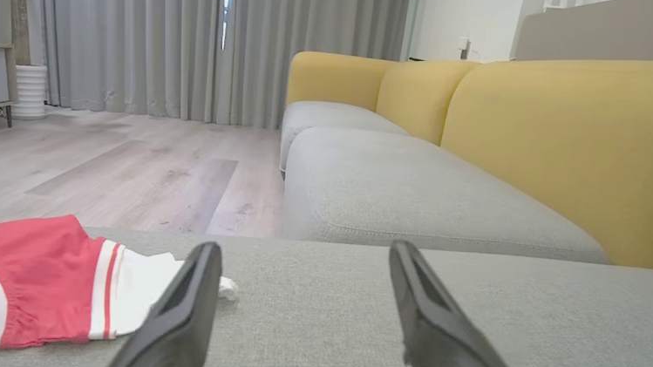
which is nearer, the surface at (253, 265) or the surface at (636, 129)

surface at (253, 265)

How much farther than the surface at (258, 182) is the surface at (131, 59) from the camera? (in centimeters) Number only.

149

Determine whether the surface at (180, 84) is located at a distance greater than 600 centimetres from the camera. True or false?

false

Which is the far one, the surface at (136, 101) or the surface at (650, 45)?

surface at (136, 101)

Measure the surface at (636, 129) to the surface at (258, 182), straight line. (in centimeters) Number only.

156

